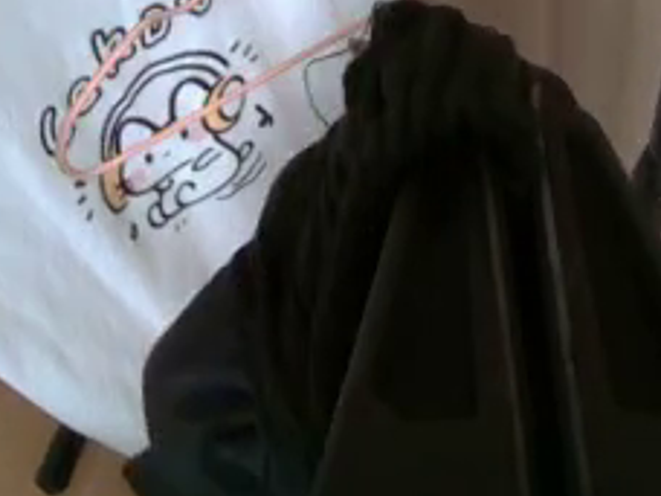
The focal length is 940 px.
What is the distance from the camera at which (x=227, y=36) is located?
0.776m

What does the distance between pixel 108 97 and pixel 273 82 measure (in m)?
0.171

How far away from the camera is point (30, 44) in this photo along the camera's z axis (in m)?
0.648

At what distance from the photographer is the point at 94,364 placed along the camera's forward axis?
0.868 m

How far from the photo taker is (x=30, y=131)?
27.26 inches

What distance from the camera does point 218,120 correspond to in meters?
0.841

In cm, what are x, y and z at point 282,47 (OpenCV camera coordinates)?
(-3.9, -17.3, 82.7)

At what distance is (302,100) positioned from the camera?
0.895 meters

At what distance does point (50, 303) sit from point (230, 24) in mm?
264

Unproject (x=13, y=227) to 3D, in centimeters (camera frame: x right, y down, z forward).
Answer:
(-22.8, -1.6, 72.5)

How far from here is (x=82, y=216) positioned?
0.778 metres

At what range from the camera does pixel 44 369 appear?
818mm

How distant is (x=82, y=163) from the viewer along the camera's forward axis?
2.466 feet

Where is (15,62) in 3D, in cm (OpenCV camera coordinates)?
(-20.6, -12.3, 64.8)
